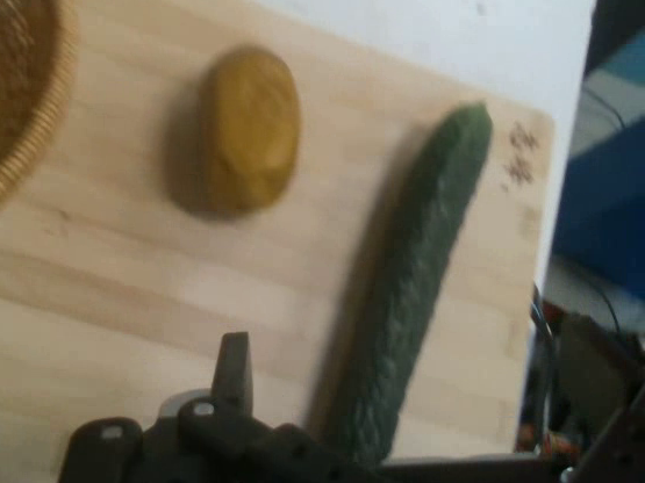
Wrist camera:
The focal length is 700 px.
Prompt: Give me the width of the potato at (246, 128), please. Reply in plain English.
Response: The true width of the potato at (246, 128) is 51 mm.

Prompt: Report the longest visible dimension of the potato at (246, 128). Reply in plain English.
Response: The longest measurement of the potato at (246, 128) is around 86 mm.

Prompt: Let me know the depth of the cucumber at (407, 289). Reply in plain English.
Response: Measured from the camera, the cucumber at (407, 289) is 350 mm away.

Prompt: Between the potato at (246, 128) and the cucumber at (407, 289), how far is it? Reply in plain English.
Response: A straight line from the cucumber at (407, 289) to the potato at (246, 128) would be 112 mm long.

